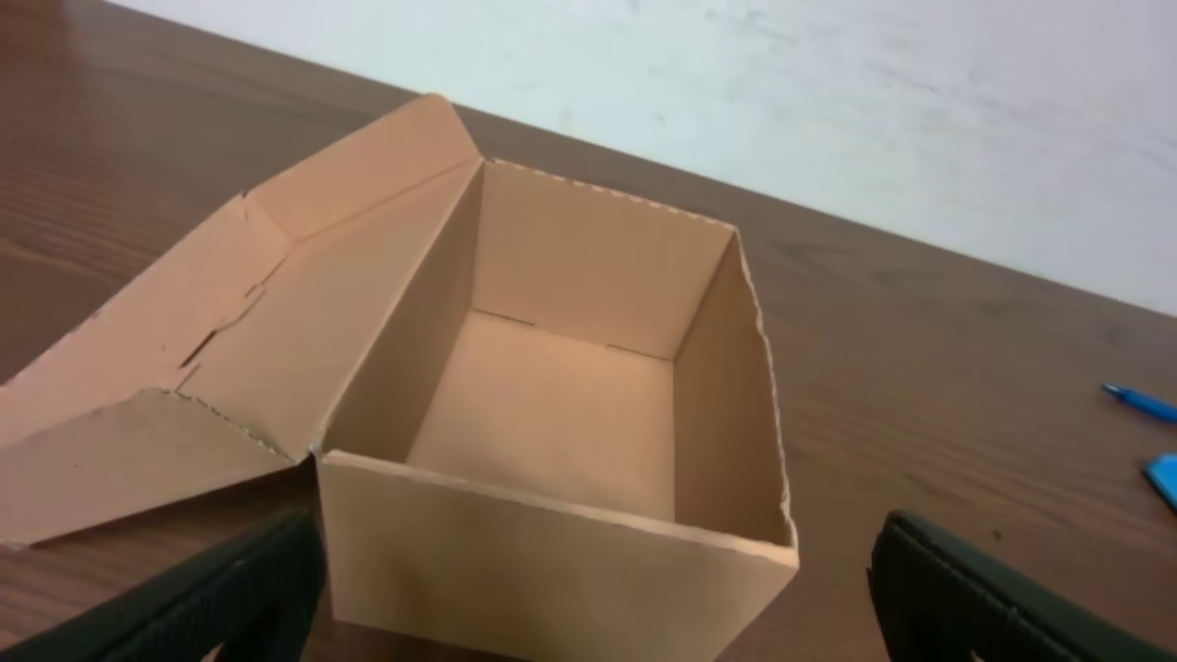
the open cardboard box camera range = 31.5 centimeters
